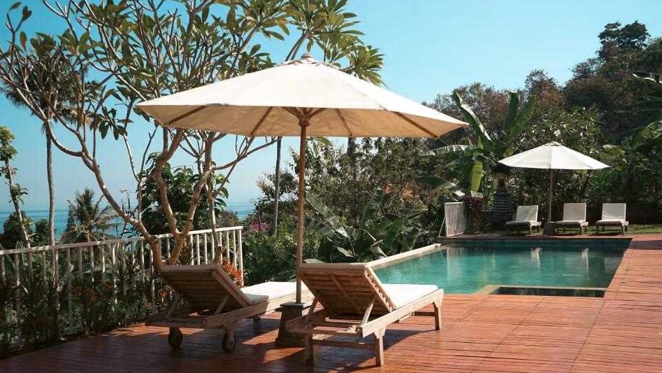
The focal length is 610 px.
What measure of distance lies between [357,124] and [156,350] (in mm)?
2763

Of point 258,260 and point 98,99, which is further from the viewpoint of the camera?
point 258,260

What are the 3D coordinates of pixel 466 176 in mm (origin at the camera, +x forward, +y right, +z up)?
(16799, 3735, 269)

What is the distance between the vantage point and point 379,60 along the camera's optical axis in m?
7.14

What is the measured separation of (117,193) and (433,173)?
1764cm

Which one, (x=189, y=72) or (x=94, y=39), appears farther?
(x=189, y=72)

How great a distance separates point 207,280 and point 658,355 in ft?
11.3

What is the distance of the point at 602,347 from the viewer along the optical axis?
4698 mm

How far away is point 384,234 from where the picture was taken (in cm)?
1249

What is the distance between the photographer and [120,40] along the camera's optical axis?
6877 millimetres

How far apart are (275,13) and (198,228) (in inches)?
266

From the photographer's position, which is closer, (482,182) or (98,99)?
(98,99)

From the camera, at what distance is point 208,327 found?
478 cm

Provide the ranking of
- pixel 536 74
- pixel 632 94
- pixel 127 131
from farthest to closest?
pixel 536 74
pixel 632 94
pixel 127 131

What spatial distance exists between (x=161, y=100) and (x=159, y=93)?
2.22 m

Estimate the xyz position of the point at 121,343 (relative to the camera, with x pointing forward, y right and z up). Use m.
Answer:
(5.50, -1.89, -1.42)

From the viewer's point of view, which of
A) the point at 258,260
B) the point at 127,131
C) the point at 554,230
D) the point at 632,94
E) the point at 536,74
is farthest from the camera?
the point at 536,74

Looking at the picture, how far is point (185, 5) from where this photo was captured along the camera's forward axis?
612cm

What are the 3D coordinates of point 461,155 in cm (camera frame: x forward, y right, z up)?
(1733, 371, 89)

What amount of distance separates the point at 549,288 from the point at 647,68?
92.5 ft

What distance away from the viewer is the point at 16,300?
529 centimetres

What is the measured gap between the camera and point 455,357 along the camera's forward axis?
459 centimetres

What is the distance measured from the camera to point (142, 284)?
21.3ft
